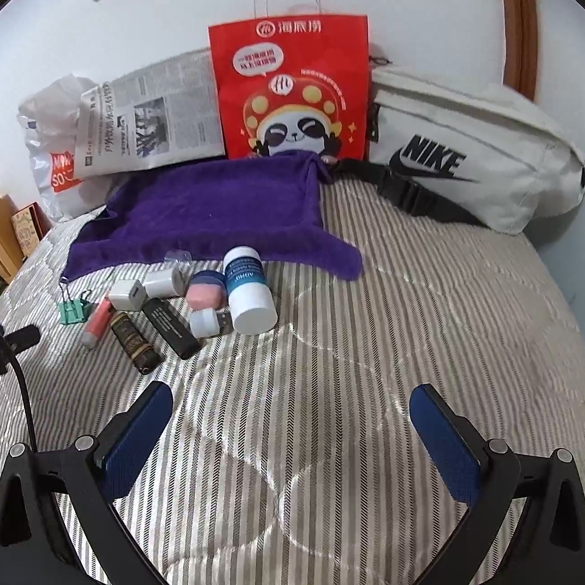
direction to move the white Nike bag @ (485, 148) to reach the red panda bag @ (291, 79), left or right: left
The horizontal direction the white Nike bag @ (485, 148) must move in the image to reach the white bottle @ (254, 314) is left.
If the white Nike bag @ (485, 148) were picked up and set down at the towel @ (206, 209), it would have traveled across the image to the left.
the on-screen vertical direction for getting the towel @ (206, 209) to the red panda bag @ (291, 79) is up
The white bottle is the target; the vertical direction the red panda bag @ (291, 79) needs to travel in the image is down.
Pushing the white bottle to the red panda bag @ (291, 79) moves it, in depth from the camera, farther
